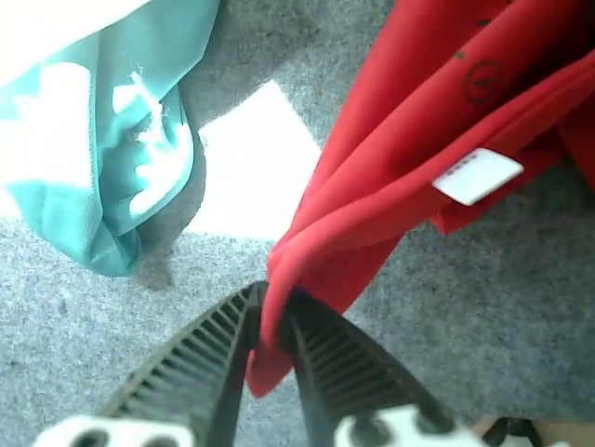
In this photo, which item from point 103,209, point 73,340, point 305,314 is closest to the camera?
point 305,314

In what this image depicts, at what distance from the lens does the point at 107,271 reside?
20.2 centimetres

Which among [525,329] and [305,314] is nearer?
[305,314]

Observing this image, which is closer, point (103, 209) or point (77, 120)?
point (77, 120)

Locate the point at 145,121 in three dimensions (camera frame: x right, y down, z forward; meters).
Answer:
(-0.067, -0.046, 0.187)

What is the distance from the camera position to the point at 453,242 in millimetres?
188

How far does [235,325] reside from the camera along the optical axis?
0.11 m

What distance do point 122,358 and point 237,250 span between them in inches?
3.90

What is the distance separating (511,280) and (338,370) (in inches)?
4.98

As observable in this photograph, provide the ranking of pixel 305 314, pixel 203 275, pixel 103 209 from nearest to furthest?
pixel 305 314 → pixel 103 209 → pixel 203 275

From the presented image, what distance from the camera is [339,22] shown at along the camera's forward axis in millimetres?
181

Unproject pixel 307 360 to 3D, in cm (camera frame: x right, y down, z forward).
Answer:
(0.3, 3.2, 9.8)

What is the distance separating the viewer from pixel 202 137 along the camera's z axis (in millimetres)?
205

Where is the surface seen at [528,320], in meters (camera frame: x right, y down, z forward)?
(0.103, 0.043, 0.187)

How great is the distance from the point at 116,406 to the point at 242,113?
14.6 centimetres

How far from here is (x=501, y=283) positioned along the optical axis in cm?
18.7

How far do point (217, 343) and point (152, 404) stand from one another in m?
0.02

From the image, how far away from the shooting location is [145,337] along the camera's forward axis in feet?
0.77

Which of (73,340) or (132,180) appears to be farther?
(73,340)

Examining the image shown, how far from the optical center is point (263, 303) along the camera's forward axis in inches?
4.89

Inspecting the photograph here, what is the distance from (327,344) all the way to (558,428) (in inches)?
6.28

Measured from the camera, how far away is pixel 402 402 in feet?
0.27

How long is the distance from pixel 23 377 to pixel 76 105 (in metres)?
0.18
